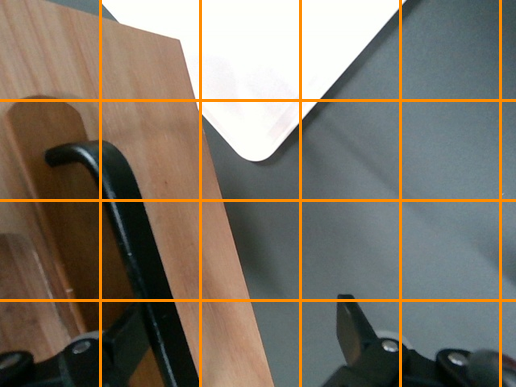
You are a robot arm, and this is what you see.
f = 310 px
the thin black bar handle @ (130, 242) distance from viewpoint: 11 centimetres
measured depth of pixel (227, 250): 21 centimetres
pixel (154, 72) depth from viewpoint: 17 centimetres
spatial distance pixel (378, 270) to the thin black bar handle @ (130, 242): 30 centimetres
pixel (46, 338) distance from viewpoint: 12 centimetres
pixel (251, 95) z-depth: 36 centimetres
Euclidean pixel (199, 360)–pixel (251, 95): 28 centimetres
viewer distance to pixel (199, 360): 17 centimetres
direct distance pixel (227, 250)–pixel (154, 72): 12 centimetres
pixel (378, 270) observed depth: 34 centimetres
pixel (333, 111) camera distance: 32 centimetres
